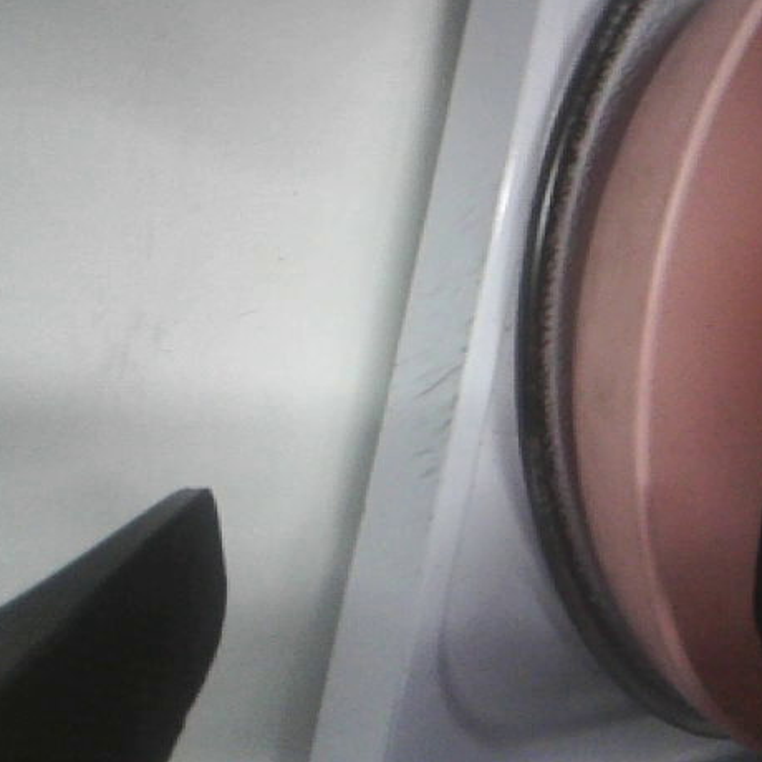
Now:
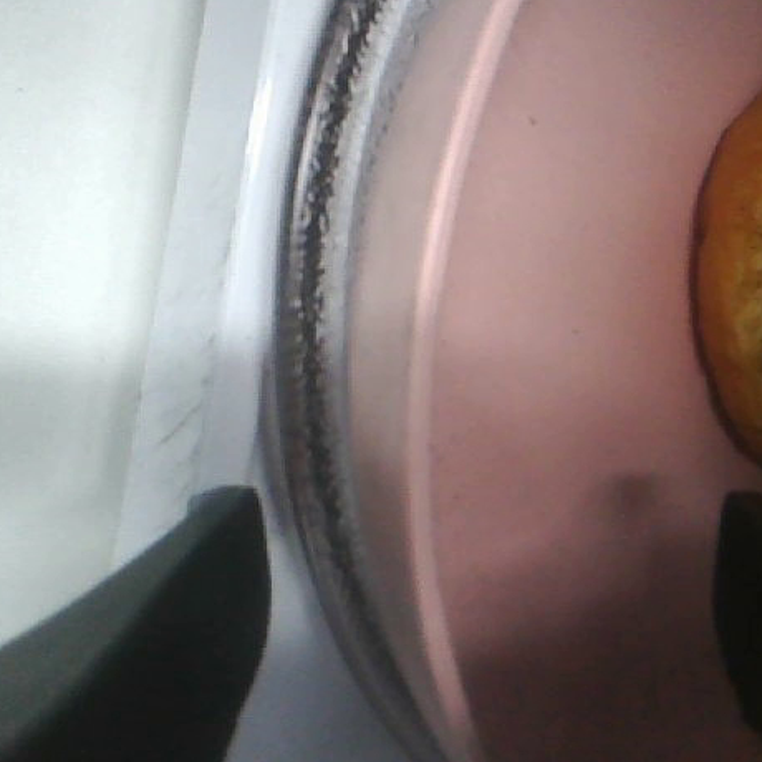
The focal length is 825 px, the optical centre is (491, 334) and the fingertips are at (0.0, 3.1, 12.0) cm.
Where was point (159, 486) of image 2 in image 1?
[418, 426]
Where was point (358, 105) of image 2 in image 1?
[577, 163]
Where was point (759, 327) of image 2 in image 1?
out of view
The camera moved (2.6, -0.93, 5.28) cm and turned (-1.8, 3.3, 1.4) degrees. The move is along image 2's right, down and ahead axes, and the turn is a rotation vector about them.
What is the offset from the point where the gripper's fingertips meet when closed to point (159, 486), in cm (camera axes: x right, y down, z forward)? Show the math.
In image 1: (418, 426)
Lens distortion: small
Without the rotation = (418, 426) rotated by (1.8, -3.3, -1.4) degrees = (372, 403)
Parallax in x = 372 - 159 = 213 px
Pixels from centre = 372 - 491 = -119 px
Depth = (focal length * move right - pixels from centre * move ahead) / parallax = (825 * 2.6 - (-119) * 5.28) / 213 = (2145 - (-628.32)) / 213 = 2773.32 / 213 = 13.0 cm
Right of the camera = (x - centre x) * depth / focal length = (159 - 491) * 13.0 / 825 = -5.2 cm
Down from the camera = (y - centre y) * depth / focal length = (486 - 334) * 13.0 / 825 = 2.4 cm
Offset = (right, down, depth) - fingertips = (-5.2, 2.4, 13.0) - (0.0, 3.1, 12.0) = (-5.2, -0.7, 1.0) cm
Between the fingers? no
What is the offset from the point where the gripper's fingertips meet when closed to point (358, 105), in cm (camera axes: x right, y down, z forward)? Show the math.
In image 1: (577, 163)
Lens distortion: small
Without the rotation = (577, 163) rotated by (1.8, -3.3, -1.4) degrees = (525, 135)
Parallax in x = 525 - 358 = 167 px
Pixels from centre = 525 - 491 = 34 px
Depth = (focal length * move right - pixels from centre * move ahead) / parallax = (825 * 2.6 - 34 * 5.28) / 167 = (2145 - 179.52) / 167 = 1965.48 / 167 = 11.8 cm
Right of the camera = (x - centre x) * depth / focal length = (358 - 491) * 11.8 / 825 = -1.9 cm
Down from the camera = (y - centre y) * depth / focal length = (105 - 334) * 11.8 / 825 = -3.3 cm
Offset = (right, down, depth) - fingertips = (-1.9, -3.3, 11.8) - (0.0, 3.1, 12.0) = (-1.9, -6.4, -0.2) cm
Between the fingers? no
